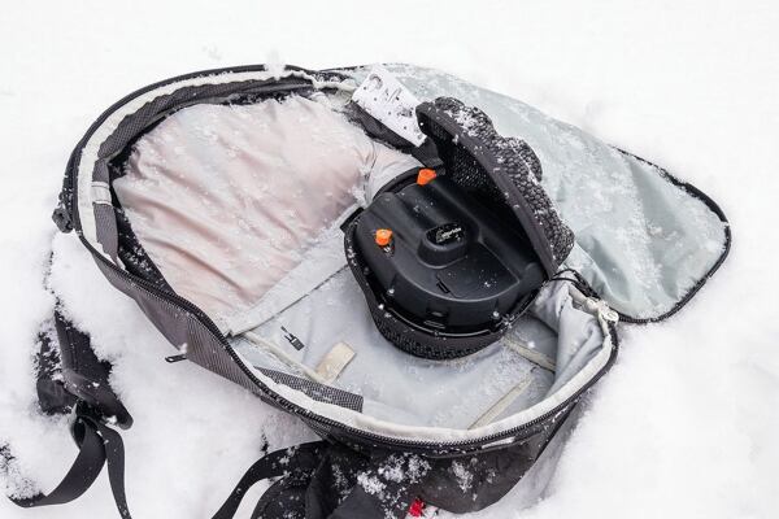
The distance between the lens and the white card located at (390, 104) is 86.0cm.
